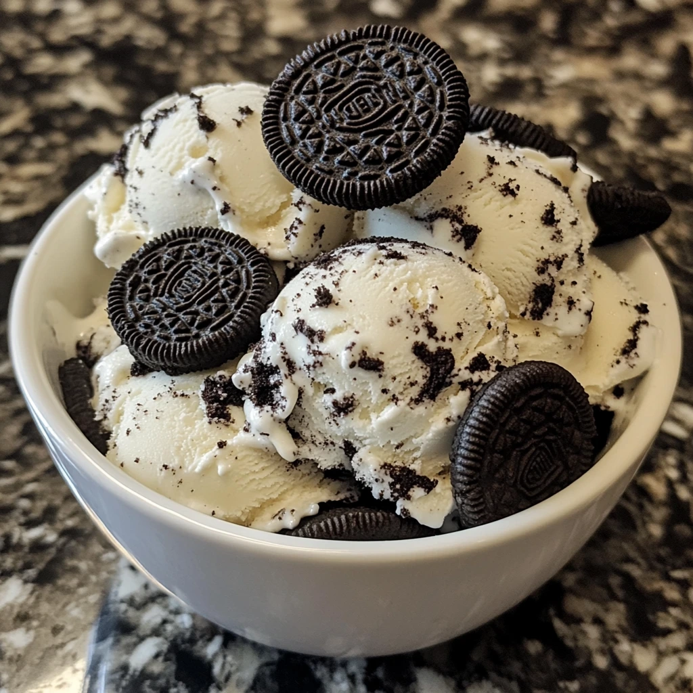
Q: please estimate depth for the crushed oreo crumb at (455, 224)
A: The crushed oreo crumb at (455, 224) sits about 27.7 cm away.
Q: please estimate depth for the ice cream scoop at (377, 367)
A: The ice cream scoop at (377, 367) sits about 25.5 cm away.
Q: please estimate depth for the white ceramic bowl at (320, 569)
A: The white ceramic bowl at (320, 569) sits about 23.5 cm away.
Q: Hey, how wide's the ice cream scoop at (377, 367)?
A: Approximately 5.6 cm.
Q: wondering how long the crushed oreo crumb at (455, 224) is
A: It measures roughly 1.6 cm.
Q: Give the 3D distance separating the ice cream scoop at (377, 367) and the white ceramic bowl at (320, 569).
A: Approximately 4.7 cm.
